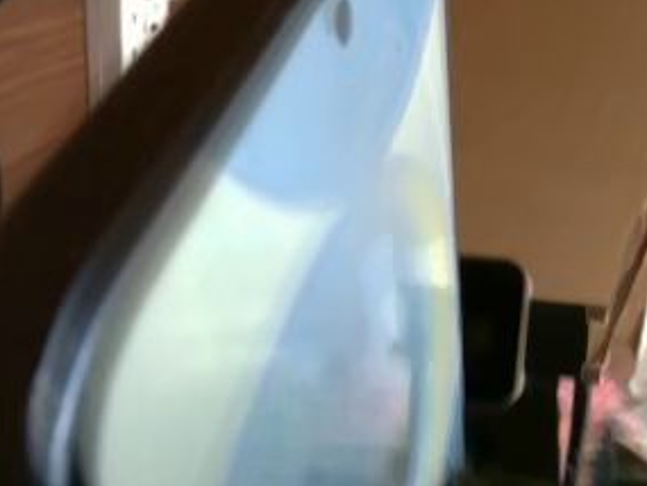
What is the depth value of the spot at pixel (545, 51)?
0.760m

How far back from the lens is the spot at pixel (639, 128)?
0.766m

What's the camera depth reading for the spot at pixel (625, 341)?
0.895m

If I'm looking through this camera, how far away is the spot at pixel (625, 130)?
0.772m

